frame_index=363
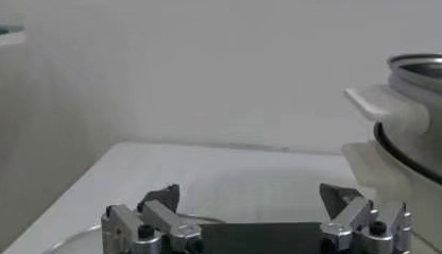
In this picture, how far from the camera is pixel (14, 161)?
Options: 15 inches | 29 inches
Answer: 29 inches
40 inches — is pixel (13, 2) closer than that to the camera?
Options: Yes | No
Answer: Yes
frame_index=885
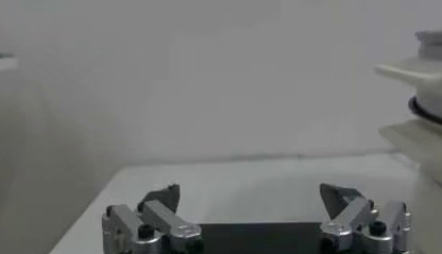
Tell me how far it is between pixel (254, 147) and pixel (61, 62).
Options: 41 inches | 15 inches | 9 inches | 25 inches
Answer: 15 inches
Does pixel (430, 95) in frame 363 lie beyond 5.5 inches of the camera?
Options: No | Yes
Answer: Yes
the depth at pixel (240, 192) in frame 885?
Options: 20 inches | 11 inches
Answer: 20 inches
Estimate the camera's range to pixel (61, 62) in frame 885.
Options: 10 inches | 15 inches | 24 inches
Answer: 24 inches
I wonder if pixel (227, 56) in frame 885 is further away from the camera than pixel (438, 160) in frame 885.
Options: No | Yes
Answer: Yes
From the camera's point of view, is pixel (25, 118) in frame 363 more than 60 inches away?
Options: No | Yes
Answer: No
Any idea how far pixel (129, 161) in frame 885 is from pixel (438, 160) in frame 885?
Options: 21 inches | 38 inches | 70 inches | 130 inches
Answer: 21 inches
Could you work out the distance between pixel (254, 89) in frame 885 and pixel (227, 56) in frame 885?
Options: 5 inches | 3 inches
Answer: 3 inches
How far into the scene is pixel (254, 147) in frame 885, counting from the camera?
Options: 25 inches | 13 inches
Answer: 25 inches
